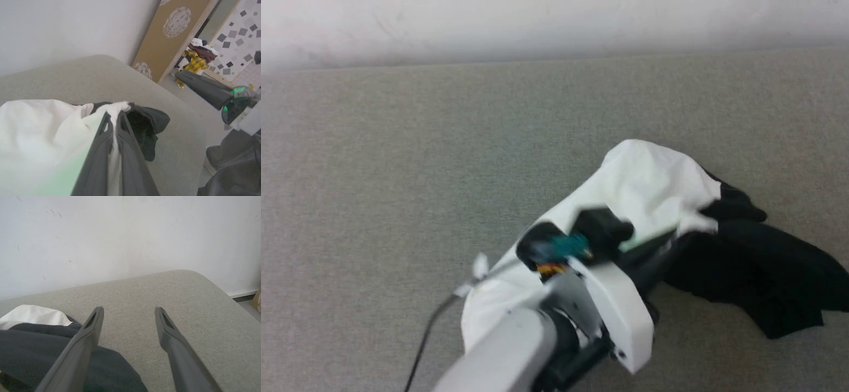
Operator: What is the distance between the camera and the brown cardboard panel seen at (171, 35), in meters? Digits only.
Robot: 0.840
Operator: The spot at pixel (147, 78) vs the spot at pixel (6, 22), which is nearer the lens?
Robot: spot at pixel (6, 22)
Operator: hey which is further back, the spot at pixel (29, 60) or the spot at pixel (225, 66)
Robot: spot at pixel (225, 66)
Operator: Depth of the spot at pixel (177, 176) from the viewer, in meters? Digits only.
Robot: 0.276
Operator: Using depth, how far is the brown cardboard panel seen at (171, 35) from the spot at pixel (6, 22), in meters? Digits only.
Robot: 0.807
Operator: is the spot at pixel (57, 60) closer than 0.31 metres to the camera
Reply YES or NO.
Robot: NO.
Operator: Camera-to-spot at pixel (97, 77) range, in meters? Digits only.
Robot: 0.406
